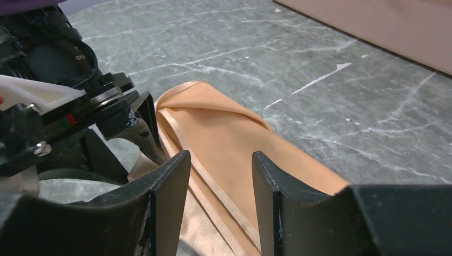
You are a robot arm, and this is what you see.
Please say whether the cloth at [208, 126] lies to the right of the robot's hand.
=> nope
